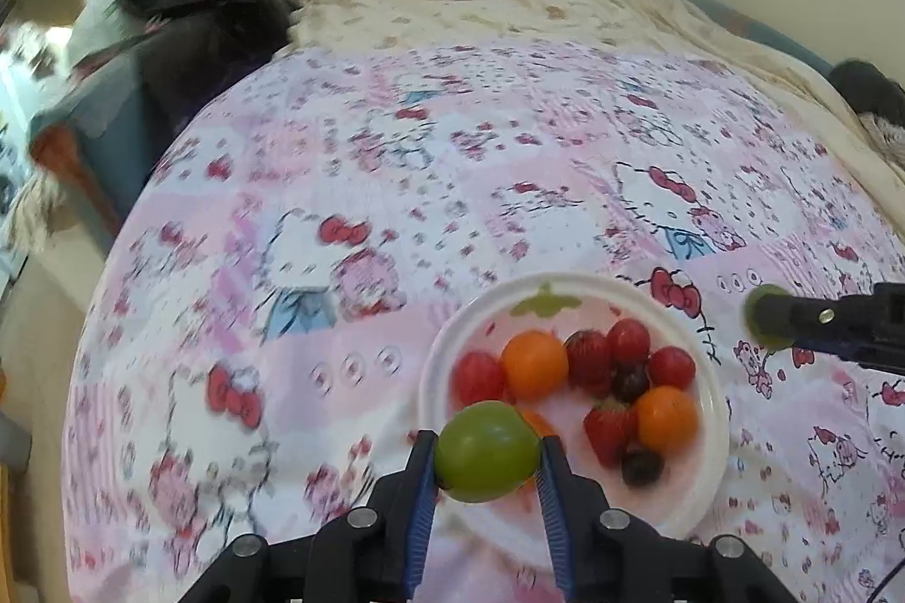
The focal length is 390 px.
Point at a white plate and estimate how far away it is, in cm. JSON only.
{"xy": [678, 500], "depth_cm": 20.4}
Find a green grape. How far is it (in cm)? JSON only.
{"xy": [489, 449], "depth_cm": 10.5}
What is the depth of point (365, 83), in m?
0.457
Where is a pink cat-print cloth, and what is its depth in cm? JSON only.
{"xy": [292, 258], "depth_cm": 26.8}
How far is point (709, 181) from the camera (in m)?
0.363
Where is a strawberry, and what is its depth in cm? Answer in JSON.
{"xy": [611, 424], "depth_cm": 21.6}
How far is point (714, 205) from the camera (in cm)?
34.0
